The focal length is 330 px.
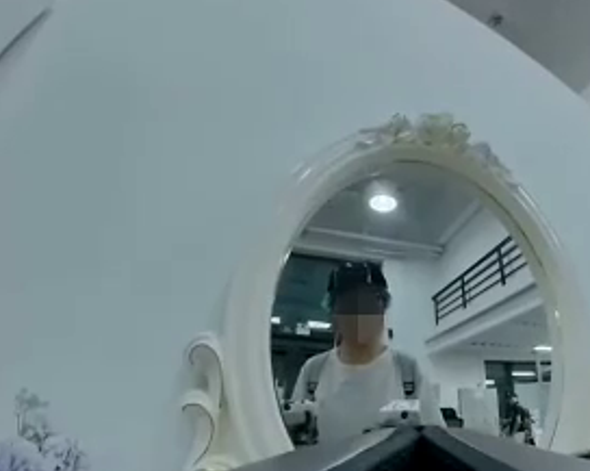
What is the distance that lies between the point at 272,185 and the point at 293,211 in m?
0.067

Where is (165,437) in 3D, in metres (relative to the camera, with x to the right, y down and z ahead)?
(-0.154, 0.212, 0.334)

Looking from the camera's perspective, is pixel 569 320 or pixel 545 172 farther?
pixel 545 172

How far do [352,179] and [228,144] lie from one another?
7.89 inches

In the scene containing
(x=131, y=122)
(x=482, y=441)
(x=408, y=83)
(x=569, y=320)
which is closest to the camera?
(x=482, y=441)

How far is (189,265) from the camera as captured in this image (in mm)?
431

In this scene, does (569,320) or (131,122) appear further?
(131,122)

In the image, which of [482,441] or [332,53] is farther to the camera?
[332,53]

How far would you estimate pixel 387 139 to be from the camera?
1.712 feet

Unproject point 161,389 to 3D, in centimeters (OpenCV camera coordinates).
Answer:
(-15.8, 16.6, 35.9)

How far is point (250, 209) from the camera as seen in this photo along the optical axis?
1.547 ft

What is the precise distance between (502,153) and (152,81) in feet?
2.288

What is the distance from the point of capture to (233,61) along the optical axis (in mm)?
629

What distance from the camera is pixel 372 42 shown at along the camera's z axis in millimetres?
728

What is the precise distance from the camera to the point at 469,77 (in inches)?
28.71

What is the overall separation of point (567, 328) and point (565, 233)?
222 millimetres

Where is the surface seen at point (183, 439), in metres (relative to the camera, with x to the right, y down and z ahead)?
(-0.134, 0.213, 0.330)

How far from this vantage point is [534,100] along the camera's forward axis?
0.747 m

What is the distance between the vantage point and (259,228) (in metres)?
0.449

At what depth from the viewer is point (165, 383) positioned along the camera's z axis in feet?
1.187

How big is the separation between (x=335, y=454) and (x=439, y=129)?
22.32 inches

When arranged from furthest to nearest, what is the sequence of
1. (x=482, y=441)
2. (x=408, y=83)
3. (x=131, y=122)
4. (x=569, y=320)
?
1. (x=408, y=83)
2. (x=131, y=122)
3. (x=569, y=320)
4. (x=482, y=441)

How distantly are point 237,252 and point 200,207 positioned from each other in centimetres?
9.0
